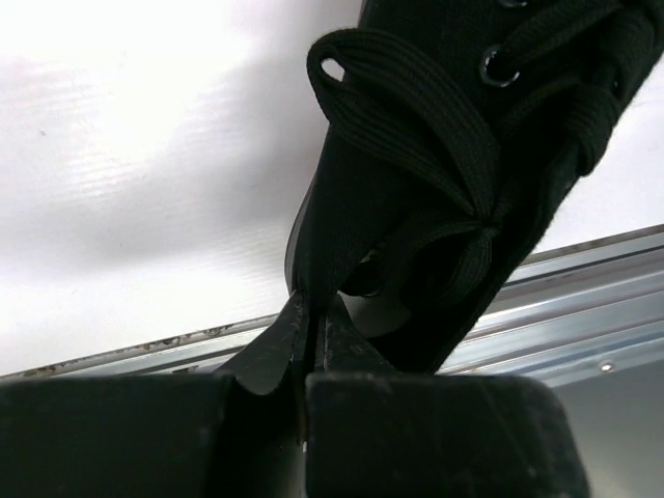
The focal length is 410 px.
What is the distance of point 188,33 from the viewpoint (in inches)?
5.56

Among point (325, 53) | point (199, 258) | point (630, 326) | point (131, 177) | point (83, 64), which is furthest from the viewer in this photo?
point (630, 326)

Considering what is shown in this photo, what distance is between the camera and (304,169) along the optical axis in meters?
0.176

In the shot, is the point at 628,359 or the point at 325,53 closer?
the point at 325,53

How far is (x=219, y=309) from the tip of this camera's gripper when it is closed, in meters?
0.080

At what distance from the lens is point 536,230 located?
0.117m

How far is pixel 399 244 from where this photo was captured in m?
0.123

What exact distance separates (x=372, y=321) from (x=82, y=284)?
0.459 ft

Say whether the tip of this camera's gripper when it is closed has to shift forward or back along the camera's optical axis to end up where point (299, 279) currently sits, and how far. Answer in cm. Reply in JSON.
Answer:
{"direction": "back", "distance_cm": 1.8}

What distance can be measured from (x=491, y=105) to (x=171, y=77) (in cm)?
11.2

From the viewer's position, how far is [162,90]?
149 mm

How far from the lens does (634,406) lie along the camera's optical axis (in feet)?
1.088

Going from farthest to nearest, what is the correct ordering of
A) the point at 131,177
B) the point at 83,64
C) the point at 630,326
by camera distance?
the point at 630,326 > the point at 131,177 > the point at 83,64

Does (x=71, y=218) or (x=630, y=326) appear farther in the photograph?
(x=630, y=326)

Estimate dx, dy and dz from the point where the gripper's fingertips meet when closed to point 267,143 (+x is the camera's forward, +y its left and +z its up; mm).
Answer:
(17, 22, 62)

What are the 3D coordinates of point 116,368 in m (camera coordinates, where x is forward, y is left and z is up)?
(0.216, 0.117, -0.061)

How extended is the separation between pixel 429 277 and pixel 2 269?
0.594ft

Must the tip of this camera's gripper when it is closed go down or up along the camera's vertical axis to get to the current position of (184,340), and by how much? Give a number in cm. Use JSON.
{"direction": "down", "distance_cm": 2.9}

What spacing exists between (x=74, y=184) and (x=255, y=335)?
113 mm

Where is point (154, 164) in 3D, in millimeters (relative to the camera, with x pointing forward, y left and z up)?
(163, 73, 37)

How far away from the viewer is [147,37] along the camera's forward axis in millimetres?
140

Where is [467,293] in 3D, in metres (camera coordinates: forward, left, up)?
(0.125, -0.041, -0.012)

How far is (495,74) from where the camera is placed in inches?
4.48

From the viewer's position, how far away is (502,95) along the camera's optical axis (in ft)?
0.377

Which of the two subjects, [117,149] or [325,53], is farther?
[117,149]

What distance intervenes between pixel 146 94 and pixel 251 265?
86 millimetres

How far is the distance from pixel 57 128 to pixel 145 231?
0.167ft
